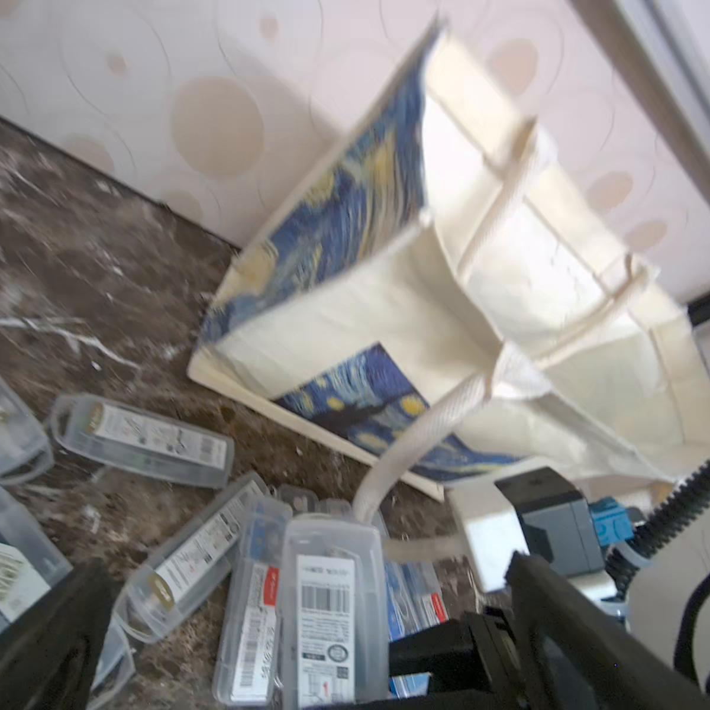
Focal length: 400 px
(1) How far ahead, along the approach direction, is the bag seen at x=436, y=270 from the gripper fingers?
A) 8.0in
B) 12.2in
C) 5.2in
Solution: C
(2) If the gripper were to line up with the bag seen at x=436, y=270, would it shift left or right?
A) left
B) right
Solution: B
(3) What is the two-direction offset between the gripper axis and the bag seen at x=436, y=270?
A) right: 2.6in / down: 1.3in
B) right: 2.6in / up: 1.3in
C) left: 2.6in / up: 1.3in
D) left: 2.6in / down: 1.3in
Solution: B
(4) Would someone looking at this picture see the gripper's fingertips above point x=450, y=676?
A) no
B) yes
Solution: B
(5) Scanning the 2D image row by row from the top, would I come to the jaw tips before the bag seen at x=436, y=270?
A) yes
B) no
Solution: B
